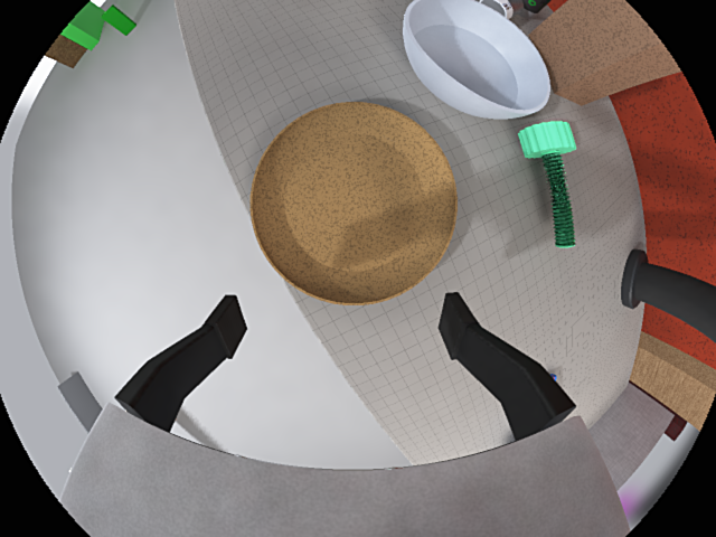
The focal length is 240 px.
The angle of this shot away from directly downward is 11°.
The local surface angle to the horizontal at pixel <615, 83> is 90°.
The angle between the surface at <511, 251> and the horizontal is 0°.
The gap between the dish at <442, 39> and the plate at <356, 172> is 3.2 cm.
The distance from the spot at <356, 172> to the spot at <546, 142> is 14.2 cm.
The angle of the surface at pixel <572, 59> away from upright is 0°.
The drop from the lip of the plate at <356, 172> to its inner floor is 1.2 cm.
